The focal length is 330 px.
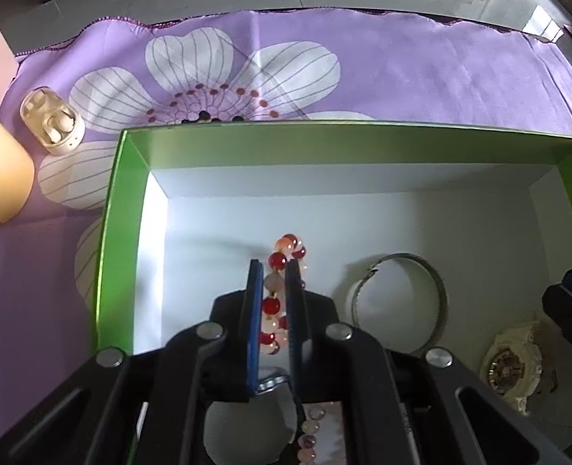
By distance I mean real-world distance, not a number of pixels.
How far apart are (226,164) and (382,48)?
19.5 centimetres

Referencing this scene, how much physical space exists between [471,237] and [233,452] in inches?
7.66

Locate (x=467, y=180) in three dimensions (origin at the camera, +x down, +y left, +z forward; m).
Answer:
(-0.030, -0.118, 0.185)

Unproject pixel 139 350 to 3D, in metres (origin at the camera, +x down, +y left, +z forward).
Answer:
(0.057, 0.066, 0.132)

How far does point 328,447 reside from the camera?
151 mm

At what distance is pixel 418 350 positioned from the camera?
0.170 metres

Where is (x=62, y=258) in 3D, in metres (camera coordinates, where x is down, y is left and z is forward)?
(0.022, 0.141, 0.171)

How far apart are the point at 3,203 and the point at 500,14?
184.4 centimetres

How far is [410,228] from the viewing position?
0.629 ft

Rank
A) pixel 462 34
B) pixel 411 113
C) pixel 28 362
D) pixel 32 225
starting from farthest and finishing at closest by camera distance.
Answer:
pixel 462 34, pixel 411 113, pixel 32 225, pixel 28 362

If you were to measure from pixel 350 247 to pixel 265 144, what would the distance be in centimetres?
8.2

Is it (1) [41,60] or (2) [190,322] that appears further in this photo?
(1) [41,60]

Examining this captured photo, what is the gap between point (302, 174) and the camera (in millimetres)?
167

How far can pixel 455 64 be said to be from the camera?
0.247 m

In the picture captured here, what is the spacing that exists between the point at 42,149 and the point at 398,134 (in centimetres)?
24.7

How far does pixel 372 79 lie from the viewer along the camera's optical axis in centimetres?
23.1

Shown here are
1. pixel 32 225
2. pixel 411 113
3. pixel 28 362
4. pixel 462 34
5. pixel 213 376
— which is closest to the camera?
pixel 213 376

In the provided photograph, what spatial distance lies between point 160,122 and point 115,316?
146 millimetres

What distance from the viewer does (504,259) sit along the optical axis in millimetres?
189

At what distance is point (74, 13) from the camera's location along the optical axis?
86.0 cm

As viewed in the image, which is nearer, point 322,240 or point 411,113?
point 322,240

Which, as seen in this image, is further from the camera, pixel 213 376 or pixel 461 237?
pixel 461 237

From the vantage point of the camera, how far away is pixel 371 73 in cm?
23.3
